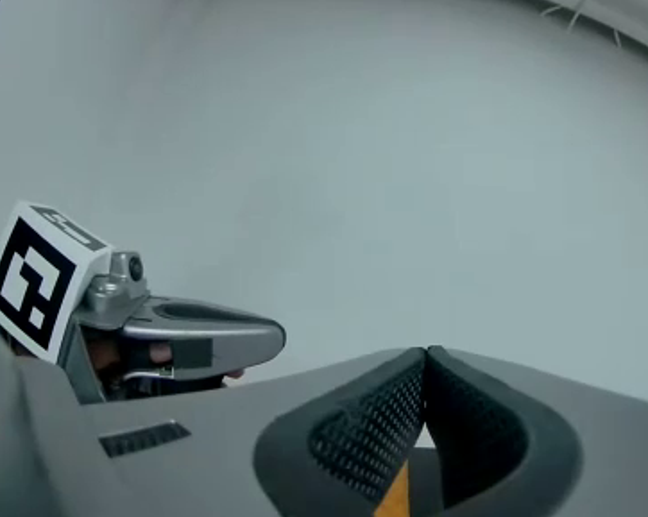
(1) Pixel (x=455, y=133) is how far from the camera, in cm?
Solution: 89.6 cm
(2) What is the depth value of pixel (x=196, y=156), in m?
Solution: 1.155 m
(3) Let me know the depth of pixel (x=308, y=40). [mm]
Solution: 1079 mm
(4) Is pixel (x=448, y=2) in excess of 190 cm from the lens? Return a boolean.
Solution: false
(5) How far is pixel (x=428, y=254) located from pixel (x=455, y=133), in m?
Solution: 0.502 m
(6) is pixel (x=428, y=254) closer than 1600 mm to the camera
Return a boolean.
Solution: true
